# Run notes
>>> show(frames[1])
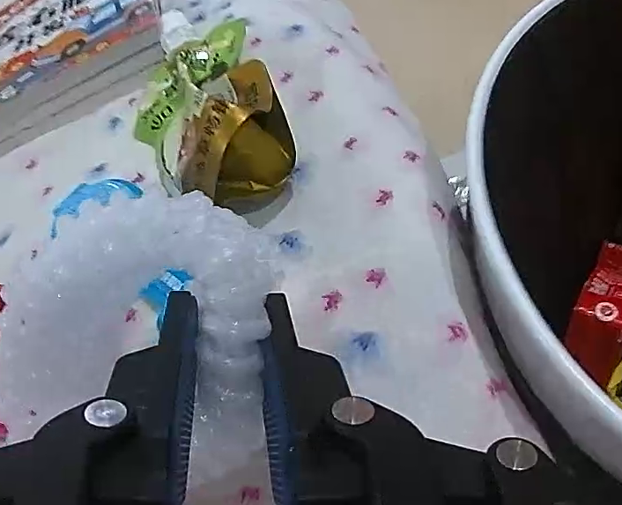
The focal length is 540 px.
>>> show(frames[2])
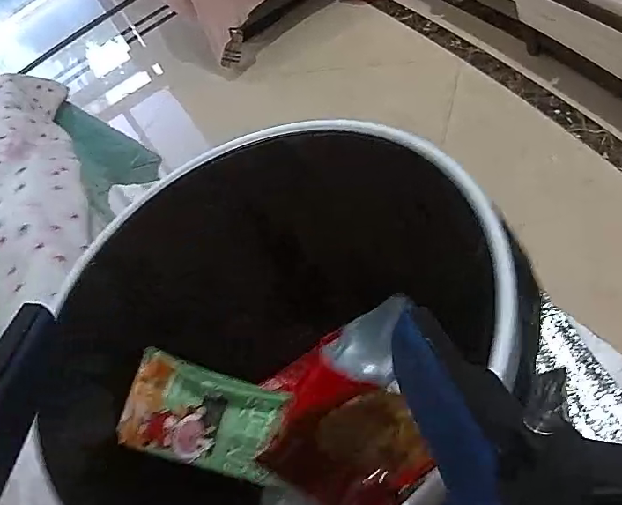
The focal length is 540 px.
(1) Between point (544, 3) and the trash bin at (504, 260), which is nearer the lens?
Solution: The trash bin at (504, 260).
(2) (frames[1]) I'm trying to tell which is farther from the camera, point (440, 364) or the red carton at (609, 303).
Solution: The red carton at (609, 303).
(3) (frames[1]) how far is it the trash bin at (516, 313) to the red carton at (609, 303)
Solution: 15.0 centimeters.
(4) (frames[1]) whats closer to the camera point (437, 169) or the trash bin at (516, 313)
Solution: The trash bin at (516, 313).
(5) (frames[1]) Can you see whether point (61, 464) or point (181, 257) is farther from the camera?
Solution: Point (181, 257).
